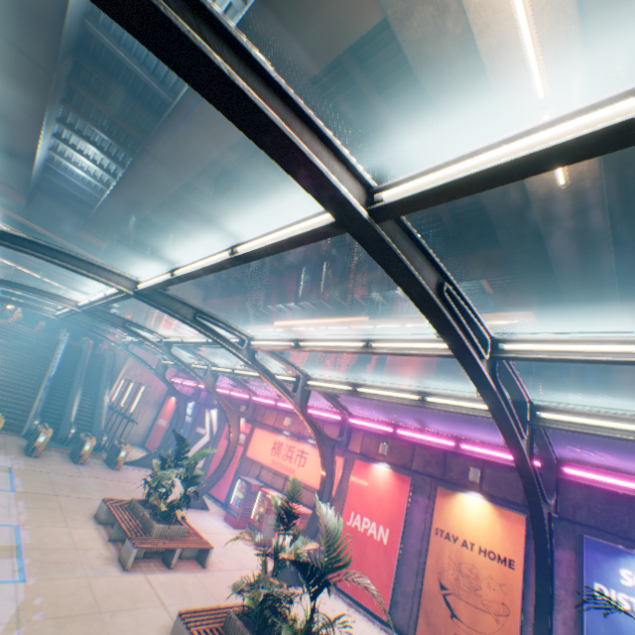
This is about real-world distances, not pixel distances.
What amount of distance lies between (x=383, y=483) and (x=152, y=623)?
807cm

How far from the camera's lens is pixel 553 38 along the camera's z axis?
5707mm

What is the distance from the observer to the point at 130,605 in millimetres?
7480

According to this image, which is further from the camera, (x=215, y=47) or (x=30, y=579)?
(x=30, y=579)

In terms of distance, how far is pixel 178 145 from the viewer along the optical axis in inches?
511

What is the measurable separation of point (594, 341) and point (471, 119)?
6.96 meters

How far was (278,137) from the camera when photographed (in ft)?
7.54

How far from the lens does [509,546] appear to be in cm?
905

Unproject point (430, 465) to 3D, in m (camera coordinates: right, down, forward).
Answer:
(4.08, 5.38, 11.51)

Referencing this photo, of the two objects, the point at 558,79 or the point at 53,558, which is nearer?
the point at 558,79

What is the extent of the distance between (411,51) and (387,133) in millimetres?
4488

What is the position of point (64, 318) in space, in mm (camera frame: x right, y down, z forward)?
(-14477, 85, 18203)

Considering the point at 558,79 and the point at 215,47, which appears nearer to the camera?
the point at 215,47

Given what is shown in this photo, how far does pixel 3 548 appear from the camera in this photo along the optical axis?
8.06m

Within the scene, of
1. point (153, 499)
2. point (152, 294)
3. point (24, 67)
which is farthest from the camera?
point (24, 67)

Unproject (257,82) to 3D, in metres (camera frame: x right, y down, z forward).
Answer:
(-0.41, -1.62, 2.19)

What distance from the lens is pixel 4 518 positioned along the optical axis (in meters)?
9.43

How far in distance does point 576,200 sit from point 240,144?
498 inches

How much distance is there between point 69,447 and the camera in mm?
19469

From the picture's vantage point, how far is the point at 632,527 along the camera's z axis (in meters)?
7.82

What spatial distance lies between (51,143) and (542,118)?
2291cm

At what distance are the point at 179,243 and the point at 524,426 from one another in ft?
81.5

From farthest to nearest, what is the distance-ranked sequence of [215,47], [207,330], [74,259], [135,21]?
[207,330]
[74,259]
[215,47]
[135,21]
